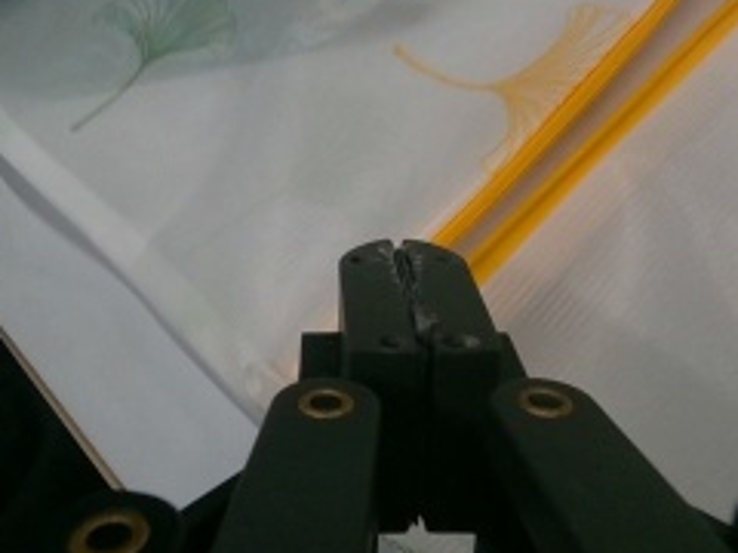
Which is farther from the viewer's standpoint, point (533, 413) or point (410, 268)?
point (410, 268)

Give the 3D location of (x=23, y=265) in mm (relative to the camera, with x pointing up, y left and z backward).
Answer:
(3, 102, -194)

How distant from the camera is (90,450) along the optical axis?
0.514ft

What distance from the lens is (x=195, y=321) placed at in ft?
0.531

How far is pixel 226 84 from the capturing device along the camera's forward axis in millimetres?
192

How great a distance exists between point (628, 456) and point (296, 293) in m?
0.103

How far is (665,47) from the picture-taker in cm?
15.8

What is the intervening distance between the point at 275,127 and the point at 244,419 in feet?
0.262

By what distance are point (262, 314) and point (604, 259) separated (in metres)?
0.076

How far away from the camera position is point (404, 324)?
81mm

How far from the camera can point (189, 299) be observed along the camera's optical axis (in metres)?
0.165

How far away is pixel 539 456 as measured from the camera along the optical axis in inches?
2.49

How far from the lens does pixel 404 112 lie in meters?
0.171

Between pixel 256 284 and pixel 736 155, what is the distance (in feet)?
0.357

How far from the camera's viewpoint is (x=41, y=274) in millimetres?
189

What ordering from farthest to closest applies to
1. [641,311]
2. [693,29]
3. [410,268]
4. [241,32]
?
[241,32]
[693,29]
[641,311]
[410,268]

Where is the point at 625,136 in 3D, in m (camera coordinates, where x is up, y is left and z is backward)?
(0.031, -0.057, -0.150)

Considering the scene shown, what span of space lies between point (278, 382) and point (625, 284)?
75 millimetres

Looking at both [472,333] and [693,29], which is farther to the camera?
[693,29]

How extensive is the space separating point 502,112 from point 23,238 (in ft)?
0.474

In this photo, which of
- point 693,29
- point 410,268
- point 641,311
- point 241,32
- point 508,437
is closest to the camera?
point 508,437

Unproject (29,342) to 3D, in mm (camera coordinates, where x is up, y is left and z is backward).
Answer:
(-18, 92, -178)
